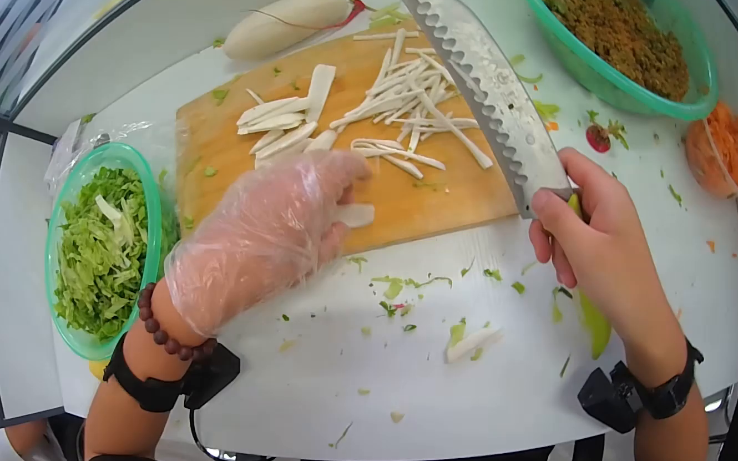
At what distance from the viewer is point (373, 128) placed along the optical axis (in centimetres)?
29.1

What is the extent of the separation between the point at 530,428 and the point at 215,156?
39.2 centimetres

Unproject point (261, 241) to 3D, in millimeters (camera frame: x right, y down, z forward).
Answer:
(-62, 6, 192)

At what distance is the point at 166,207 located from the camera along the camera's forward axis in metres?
0.307

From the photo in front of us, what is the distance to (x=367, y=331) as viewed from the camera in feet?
0.909

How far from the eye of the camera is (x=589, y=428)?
22.0 centimetres

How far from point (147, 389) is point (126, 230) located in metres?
0.155

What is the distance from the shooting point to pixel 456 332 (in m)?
0.263

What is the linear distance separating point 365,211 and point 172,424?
31.6cm

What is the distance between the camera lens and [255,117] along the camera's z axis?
0.986ft

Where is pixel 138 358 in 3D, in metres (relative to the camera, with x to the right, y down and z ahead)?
(-0.164, 0.086, 0.190)

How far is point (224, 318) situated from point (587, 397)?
10.65 inches

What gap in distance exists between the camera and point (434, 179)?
27.2cm

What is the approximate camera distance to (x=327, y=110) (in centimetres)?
30.3

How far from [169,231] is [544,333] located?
355 mm

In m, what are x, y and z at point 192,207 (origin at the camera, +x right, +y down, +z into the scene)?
(-0.179, -0.029, 0.317)

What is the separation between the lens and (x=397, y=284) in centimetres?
28.0

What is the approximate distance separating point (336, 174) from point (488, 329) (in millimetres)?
170
